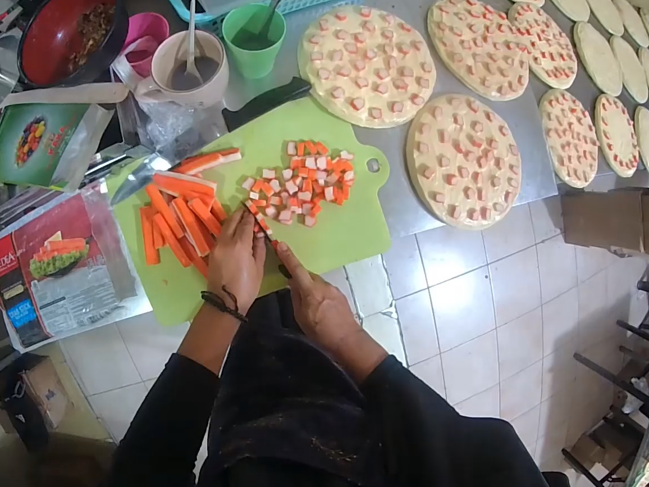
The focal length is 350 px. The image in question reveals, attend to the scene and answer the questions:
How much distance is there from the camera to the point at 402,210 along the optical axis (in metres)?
1.283

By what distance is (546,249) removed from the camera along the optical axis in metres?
1.391

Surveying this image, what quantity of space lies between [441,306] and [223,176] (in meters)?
1.116

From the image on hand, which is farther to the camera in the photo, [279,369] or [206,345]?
[279,369]

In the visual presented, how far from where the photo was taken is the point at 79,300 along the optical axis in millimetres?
380

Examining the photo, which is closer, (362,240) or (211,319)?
(211,319)

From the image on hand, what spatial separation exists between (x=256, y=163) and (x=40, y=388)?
1303 mm

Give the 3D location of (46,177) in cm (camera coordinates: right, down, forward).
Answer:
(-29.9, -8.4, 28.3)

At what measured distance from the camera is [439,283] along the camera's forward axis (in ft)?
4.294

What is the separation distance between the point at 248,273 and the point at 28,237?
34.0cm

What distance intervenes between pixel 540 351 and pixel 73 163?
1914 millimetres

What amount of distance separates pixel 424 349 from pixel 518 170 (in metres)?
1.003

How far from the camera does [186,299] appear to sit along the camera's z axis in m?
0.445

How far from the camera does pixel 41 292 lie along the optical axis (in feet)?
1.198

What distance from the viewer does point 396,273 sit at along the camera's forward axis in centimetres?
127.6

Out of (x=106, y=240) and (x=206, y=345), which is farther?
(x=106, y=240)

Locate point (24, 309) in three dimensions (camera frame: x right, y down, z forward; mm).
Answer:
(-443, 85, 361)

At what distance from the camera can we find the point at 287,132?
44.6 cm

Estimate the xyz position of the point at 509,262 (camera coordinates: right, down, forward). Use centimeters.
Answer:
(81.8, 6.2, 136.1)

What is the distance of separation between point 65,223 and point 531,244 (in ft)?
5.368

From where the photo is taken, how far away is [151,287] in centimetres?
43.4
